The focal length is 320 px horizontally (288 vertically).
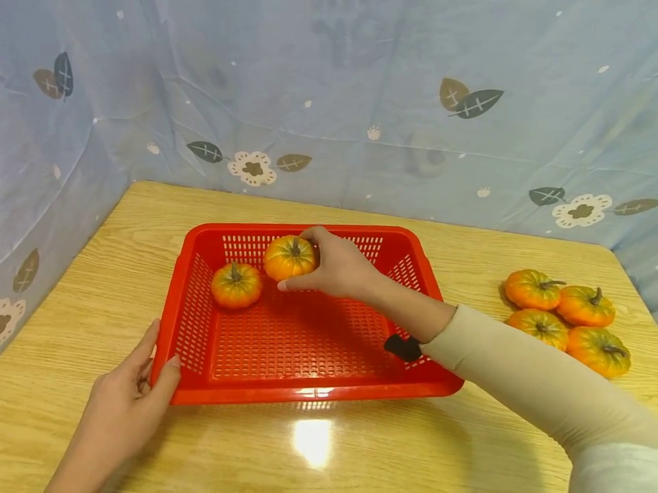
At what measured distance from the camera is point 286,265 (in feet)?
1.363

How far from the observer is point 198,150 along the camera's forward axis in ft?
1.888

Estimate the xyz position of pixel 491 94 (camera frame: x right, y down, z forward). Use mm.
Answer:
(228, -237, 470)

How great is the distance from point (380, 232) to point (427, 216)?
0.704 feet

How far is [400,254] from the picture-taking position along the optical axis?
1.671 feet

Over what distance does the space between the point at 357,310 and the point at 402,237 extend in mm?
147

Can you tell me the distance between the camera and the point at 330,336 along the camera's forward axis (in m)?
0.485

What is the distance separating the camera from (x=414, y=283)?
1.537ft

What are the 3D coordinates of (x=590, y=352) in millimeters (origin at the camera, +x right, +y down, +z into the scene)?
(368, 167, 481)

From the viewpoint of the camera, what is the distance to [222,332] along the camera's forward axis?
463mm

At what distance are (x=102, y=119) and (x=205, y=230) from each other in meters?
0.296

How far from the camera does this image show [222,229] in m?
0.464

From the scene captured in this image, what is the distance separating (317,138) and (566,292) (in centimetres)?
49.8

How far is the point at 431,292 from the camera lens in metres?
0.442

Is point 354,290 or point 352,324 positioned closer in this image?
point 354,290

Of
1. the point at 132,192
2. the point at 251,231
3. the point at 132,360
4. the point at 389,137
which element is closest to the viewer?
the point at 132,360

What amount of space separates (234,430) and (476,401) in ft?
1.085

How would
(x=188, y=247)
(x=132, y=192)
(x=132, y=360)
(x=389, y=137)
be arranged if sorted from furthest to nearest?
(x=132, y=192), (x=389, y=137), (x=188, y=247), (x=132, y=360)

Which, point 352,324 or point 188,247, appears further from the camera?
point 352,324

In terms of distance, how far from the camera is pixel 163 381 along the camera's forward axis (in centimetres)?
31.1

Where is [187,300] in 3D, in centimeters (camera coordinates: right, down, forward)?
(-18.3, 7.8, 40.2)

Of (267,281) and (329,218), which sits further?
(329,218)

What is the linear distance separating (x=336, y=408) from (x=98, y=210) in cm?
53.0
